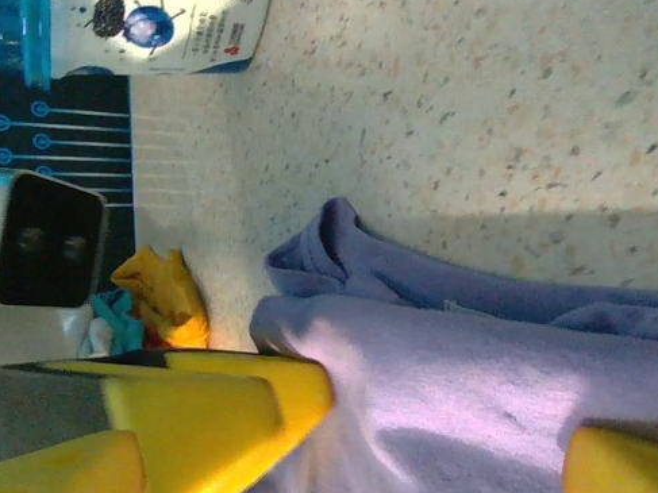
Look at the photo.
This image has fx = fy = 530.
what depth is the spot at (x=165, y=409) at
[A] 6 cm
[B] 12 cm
[B] 12 cm
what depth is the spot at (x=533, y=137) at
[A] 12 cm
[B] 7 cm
[A] 12 cm
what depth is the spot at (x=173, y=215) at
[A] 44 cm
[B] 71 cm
[A] 44 cm
